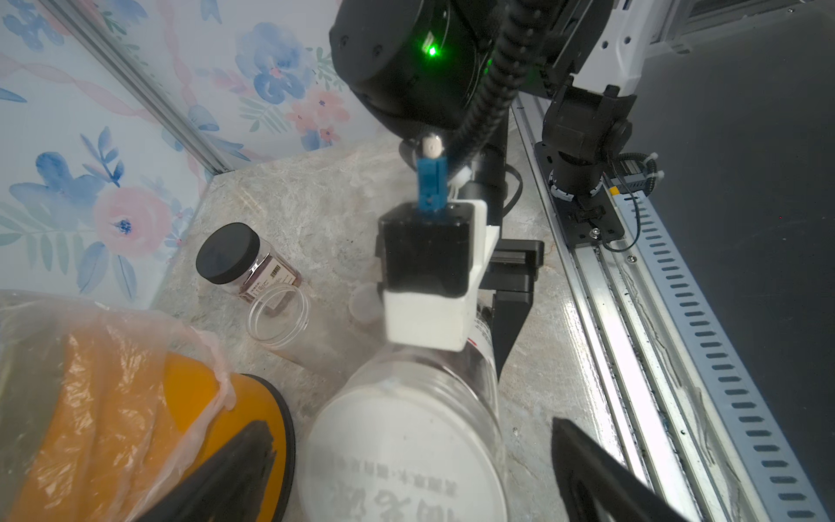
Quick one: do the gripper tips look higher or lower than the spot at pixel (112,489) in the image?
higher
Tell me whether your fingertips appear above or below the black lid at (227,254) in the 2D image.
below
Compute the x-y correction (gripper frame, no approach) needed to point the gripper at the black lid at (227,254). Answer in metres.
left: 0.24, down: 0.07
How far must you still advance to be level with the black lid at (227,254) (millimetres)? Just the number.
291
